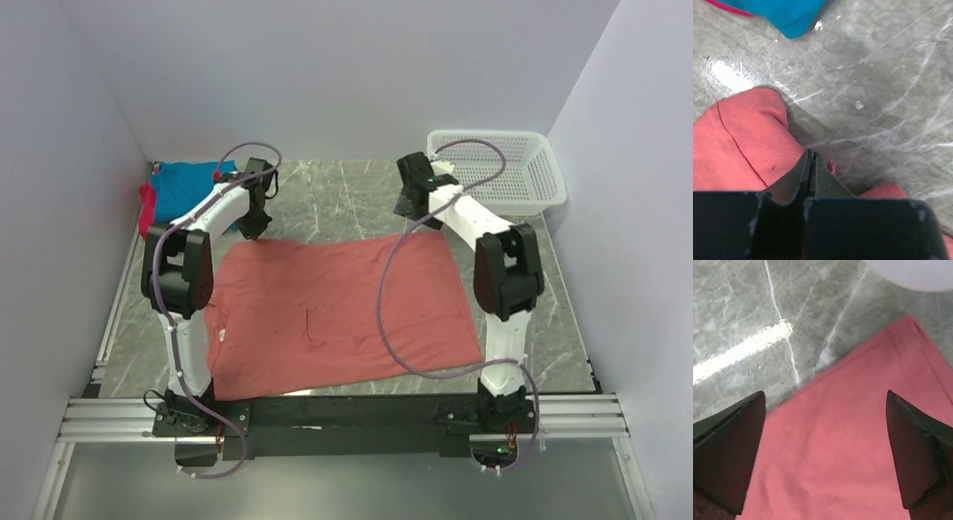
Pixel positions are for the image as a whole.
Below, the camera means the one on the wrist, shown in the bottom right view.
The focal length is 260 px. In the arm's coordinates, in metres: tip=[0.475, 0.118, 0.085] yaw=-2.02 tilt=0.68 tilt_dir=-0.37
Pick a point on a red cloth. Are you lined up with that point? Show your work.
Red cloth: pixel (868, 441)
Going straight down, the gripper lands at: (833, 373)
Offset right in the image ≈ 0.030 m
Offset up in the image ≈ -0.061 m
Image right, in the arm's axes = (cos(yaw), sin(yaw)) = (cos(-2.02), sin(-2.02)) = (-0.434, -0.901)
Image up, in the arm's axes = (-sin(yaw), cos(yaw)) = (0.901, -0.434)
Move = offset right × image right + offset up × image up = 0.030 × (-0.434, -0.901) + (-0.061) × (0.901, -0.434) = (-0.068, -0.001) m
Goal = tip + move = (0.475, 0.118) + (-0.068, -0.001) = (0.407, 0.117) m
Distance to move = √((-0.068)² + (-0.001)²) = 0.068 m
Lined up (within 0.02 m)? 0.068 ≥ 0.02, so no
